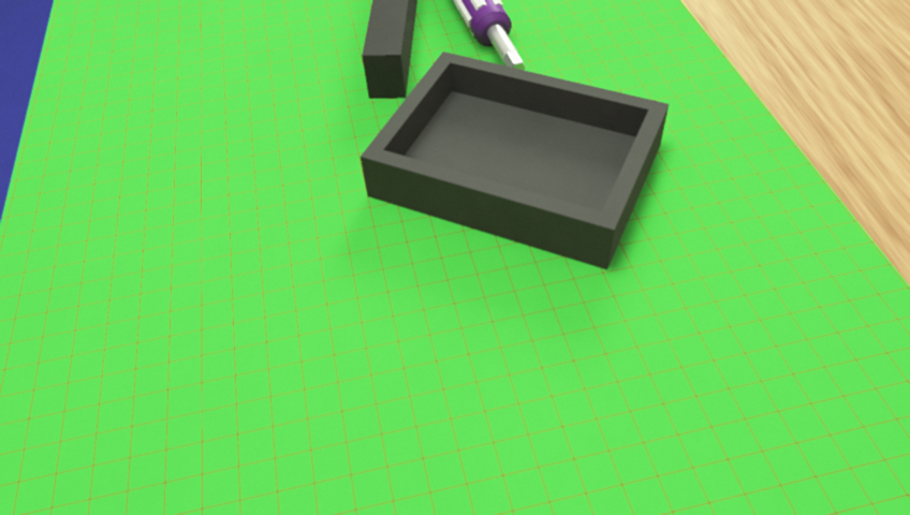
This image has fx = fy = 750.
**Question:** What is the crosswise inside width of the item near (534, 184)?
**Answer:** 6 cm

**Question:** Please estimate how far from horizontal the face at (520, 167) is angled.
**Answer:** 0 deg

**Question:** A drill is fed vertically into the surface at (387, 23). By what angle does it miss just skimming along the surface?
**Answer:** 90 deg

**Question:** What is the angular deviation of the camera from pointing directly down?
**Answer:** 41 deg

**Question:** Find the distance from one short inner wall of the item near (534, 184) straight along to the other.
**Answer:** 9 cm

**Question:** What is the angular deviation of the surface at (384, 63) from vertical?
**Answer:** 0 deg

